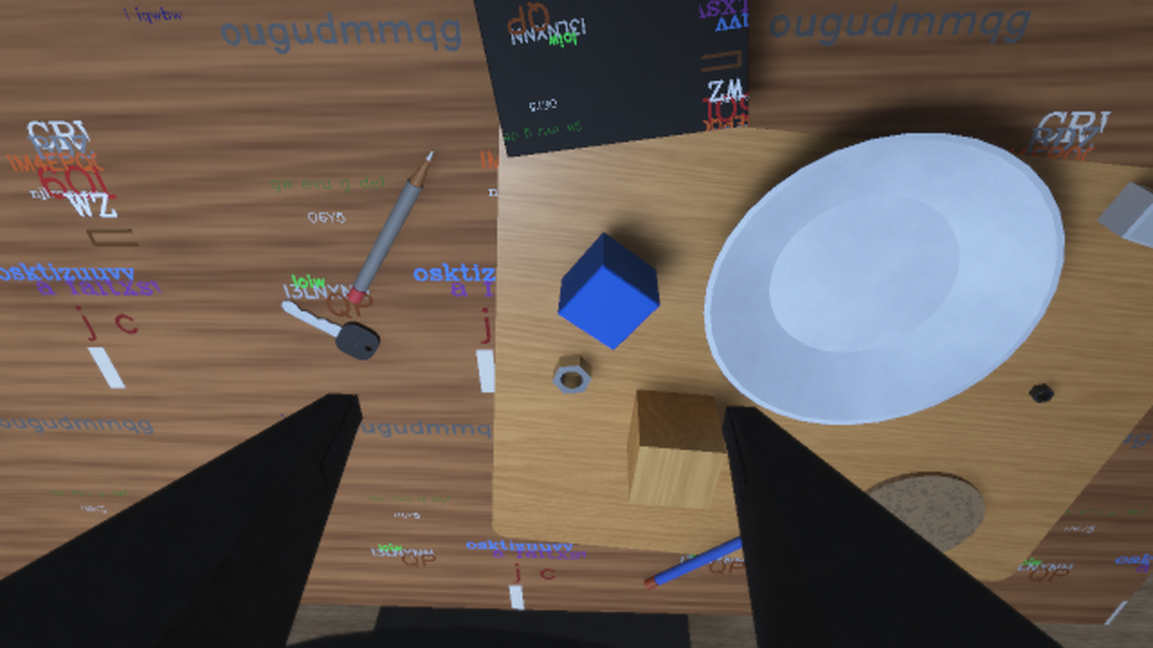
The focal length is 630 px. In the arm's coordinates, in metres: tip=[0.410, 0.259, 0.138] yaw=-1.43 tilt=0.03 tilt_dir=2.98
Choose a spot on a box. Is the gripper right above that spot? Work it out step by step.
Box: pixel (613, 69)
Where the gripper would land: (575, 144)
Error right in the image: about 0.016 m
Error up in the image: about 0.038 m
Image right, in the arm's axes = (cos(yaw), sin(yaw)) = (cos(-1.43), sin(-1.43)) = (0.140, -0.990)
Image up, in the arm's axes = (-sin(yaw), cos(yaw)) = (0.990, 0.140)
Move = error right * image right + error up * image up = 0.016 * (0.140, -0.990) + 0.038 * (0.990, 0.140) = (0.040, -0.011) m
Goal = tip + move = (0.410, 0.259) + (0.040, -0.011) = (0.450, 0.248) m
Length of the move = sqrt(0.040^2 + (-0.011)^2) = 0.041 m
Lined up (within 0.02 m)? 0.041 >= 0.02, so no
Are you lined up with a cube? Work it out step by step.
Cube: pixel (609, 292)
Where the gripper would land: (575, 144)
Error right in the image: about 0.018 m
Error up in the image: about -0.056 m
Image right, in the arm's axes = (cos(yaw), sin(yaw)) = (cos(-1.43), sin(-1.43)) = (0.140, -0.990)
Image up, in the arm's axes = (-sin(yaw), cos(yaw)) = (0.990, 0.140)
Move = error right * image right + error up * image up = 0.018 * (0.140, -0.990) + (-0.056) * (0.990, 0.140) = (-0.053, -0.026) m
Goal = tip + move = (0.410, 0.259) + (-0.053, -0.026) = (0.357, 0.233) m
Length of the move = sqrt((-0.053)^2 + (-0.026)^2) = 0.059 m
Lined up (within 0.02 m)? 0.059 >= 0.02, so no
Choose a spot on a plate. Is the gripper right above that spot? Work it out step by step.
Plate: pixel (883, 278)
Where the gripper would land: (575, 144)
Error right in the image: about 0.154 m
Error up in the image: about -0.061 m
Image right, in the arm's axes = (cos(yaw), sin(yaw)) = (cos(-1.43), sin(-1.43)) = (0.140, -0.990)
Image up, in the arm's axes = (-sin(yaw), cos(yaw)) = (0.990, 0.140)
Move = error right * image right + error up * image up = 0.154 * (0.140, -0.990) + (-0.061) * (0.990, 0.140) = (-0.039, -0.161) m
Goal = tip + move = (0.410, 0.259) + (-0.039, -0.161) = (0.371, 0.098) m
Length of the move = sqrt((-0.039)^2 + (-0.161)^2) = 0.166 m
Lined up (within 0.02 m)? 0.166 >= 0.02, so no
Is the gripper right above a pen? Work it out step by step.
Pen: pixel (390, 233)
Where the gripper would land: (575, 144)
Error right in the image: about -0.089 m
Error up in the image: about -0.044 m
Image right, in the arm's axes = (cos(yaw), sin(yaw)) = (cos(-1.43), sin(-1.43)) = (0.140, -0.990)
Image up, in the arm's axes = (-sin(yaw), cos(yaw)) = (0.990, 0.140)
Move = error right * image right + error up * image up = -0.089 * (0.140, -0.990) + (-0.044) * (0.990, 0.140) = (-0.056, 0.082) m
Goal = tip + move = (0.410, 0.259) + (-0.056, 0.082) = (0.354, 0.341) m
Length of the move = sqrt((-0.056)^2 + 0.082^2) = 0.099 m
Lined up (within 0.02 m)? 0.099 >= 0.02, so no
